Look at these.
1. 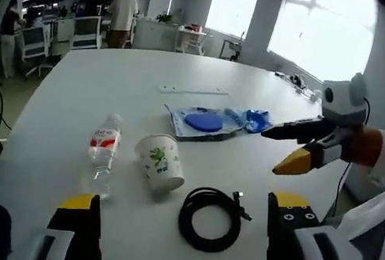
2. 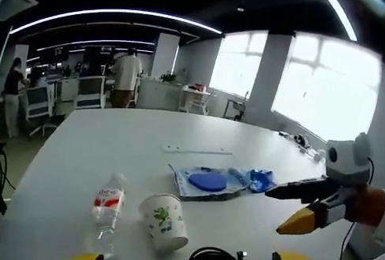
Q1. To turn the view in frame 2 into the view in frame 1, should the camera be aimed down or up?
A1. Down.

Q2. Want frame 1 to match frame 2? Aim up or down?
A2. Up.

